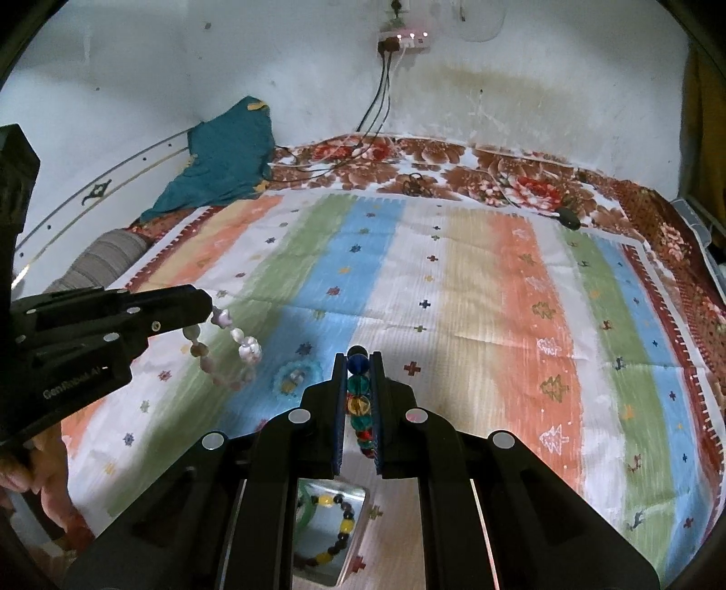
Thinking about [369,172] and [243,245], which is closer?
[243,245]

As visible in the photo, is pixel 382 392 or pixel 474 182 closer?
pixel 382 392

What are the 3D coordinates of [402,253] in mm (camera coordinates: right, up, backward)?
(72, 77, -492)

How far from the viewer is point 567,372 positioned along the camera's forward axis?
0.287m

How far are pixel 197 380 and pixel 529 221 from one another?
72.7cm

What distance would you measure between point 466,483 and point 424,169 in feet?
2.745

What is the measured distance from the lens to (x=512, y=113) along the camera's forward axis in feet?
2.162

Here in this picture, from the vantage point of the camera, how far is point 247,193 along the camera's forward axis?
0.757m

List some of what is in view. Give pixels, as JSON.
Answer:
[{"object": "multicolour bead bracelet", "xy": [359, 400]}, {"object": "light blue bracelet", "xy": [295, 379]}, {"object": "yellow-and-black bead bracelet", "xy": [336, 531]}, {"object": "striped pillow", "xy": [100, 263]}]

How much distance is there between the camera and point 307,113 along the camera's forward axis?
869 millimetres

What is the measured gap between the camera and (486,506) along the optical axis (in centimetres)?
5.1

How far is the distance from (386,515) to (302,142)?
1131 millimetres

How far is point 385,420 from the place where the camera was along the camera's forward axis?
0.077 meters

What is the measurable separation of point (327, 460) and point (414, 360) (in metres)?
0.276

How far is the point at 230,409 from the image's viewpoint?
0.291m

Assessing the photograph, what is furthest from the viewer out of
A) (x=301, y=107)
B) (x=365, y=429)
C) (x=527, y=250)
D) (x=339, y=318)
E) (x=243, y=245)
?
(x=301, y=107)

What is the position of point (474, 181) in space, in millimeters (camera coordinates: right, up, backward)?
(312, 320, -689)

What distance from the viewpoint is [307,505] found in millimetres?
208
